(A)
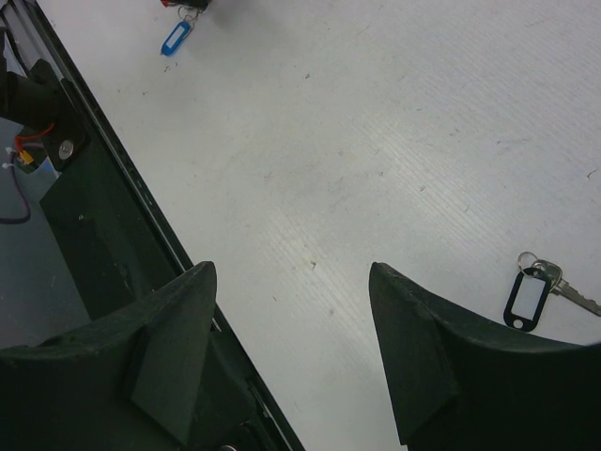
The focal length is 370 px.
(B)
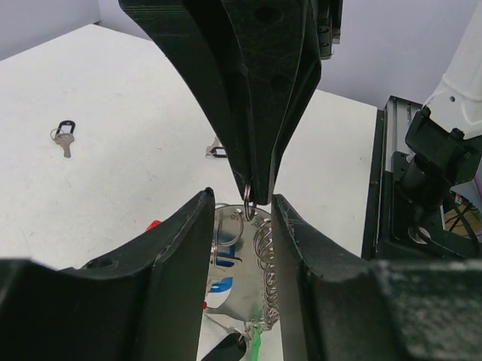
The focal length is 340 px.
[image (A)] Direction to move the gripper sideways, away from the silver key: left.
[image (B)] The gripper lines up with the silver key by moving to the left.
